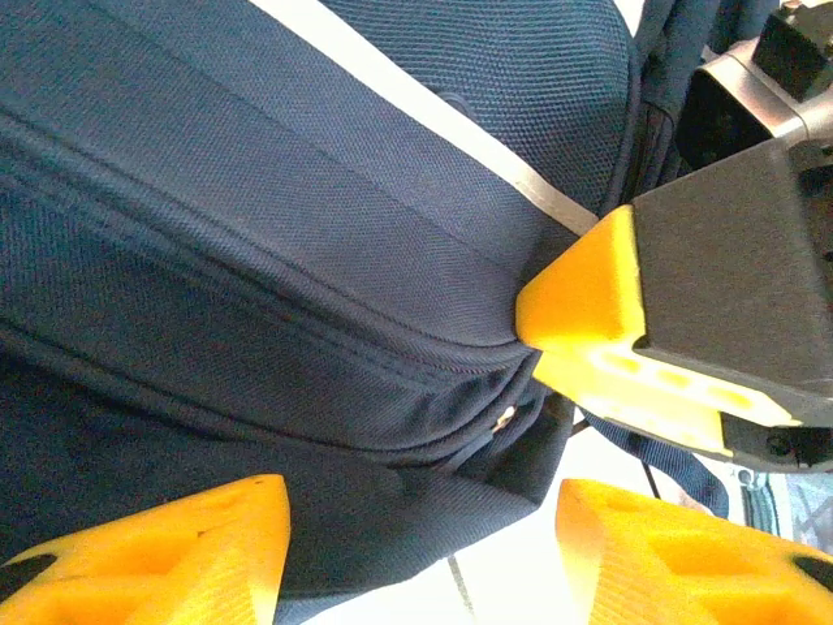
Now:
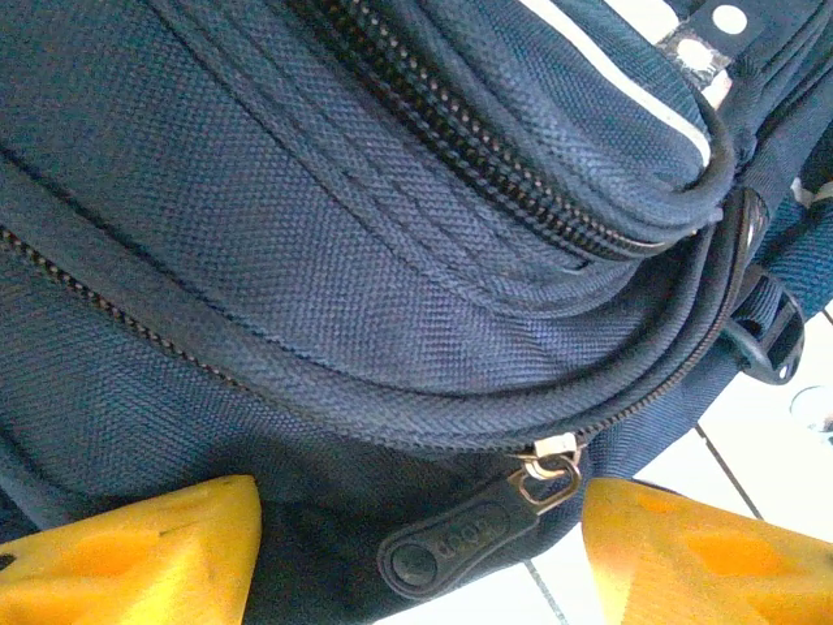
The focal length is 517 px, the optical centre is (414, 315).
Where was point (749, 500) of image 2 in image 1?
hidden
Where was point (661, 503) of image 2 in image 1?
on the gripper
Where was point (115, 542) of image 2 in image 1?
on the gripper
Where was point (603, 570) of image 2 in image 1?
on the gripper
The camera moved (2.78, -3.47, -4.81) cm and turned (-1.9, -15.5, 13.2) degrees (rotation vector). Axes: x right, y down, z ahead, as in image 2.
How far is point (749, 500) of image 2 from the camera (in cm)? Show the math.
Same point in image 1: hidden, so can't triangulate
Estimated depth: about 22.6 cm
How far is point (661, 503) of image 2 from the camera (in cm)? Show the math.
Same point in image 1: it moves with the camera, so can't triangulate
Estimated depth: about 8.0 cm
